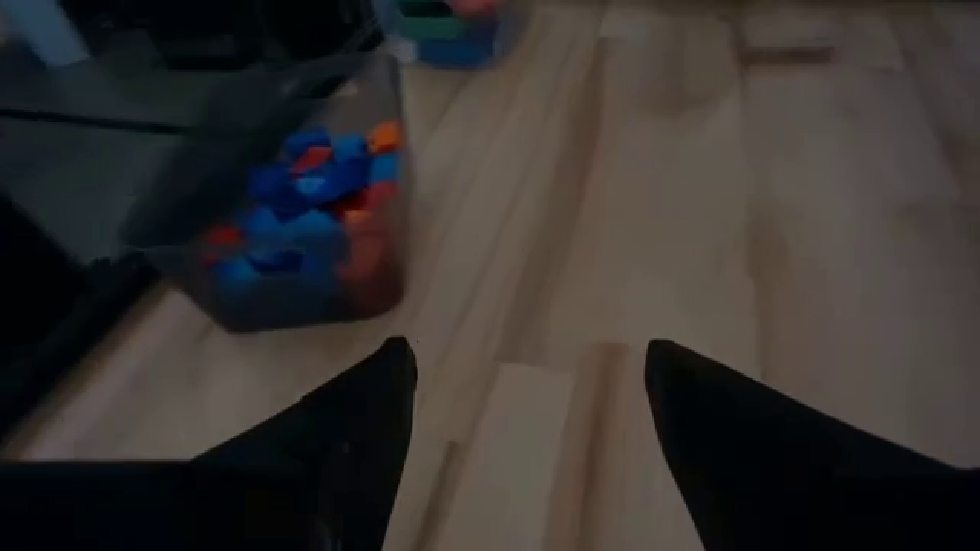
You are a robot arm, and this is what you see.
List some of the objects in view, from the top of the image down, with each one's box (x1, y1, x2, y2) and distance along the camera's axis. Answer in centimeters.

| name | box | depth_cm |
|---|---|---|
| clear plastic bin | [372, 0, 528, 69] | 49.0 |
| clear plastic bin | [122, 54, 412, 332] | 32.3 |
| orange plastic block | [369, 121, 401, 155] | 37.6 |
| blue plastic block | [283, 127, 331, 162] | 38.2 |
| blue plastic block | [332, 135, 371, 164] | 36.5 |
| orange plastic block | [292, 145, 332, 174] | 36.2 |
| blue plastic block | [369, 153, 400, 182] | 34.6 |
| blue plastic block | [329, 156, 371, 201] | 34.8 |
| blue plastic block | [248, 162, 289, 202] | 36.1 |
| blue plastic block | [294, 170, 328, 202] | 34.4 |
| blue plastic block | [265, 185, 314, 222] | 33.8 |
| blue plastic block | [282, 210, 343, 240] | 31.1 |
| orange plastic block | [335, 234, 390, 282] | 28.9 |
| blue plastic block | [247, 249, 305, 274] | 27.4 |
| blue plastic block | [300, 251, 340, 292] | 27.9 |
| blue plastic block | [213, 256, 260, 292] | 27.4 |

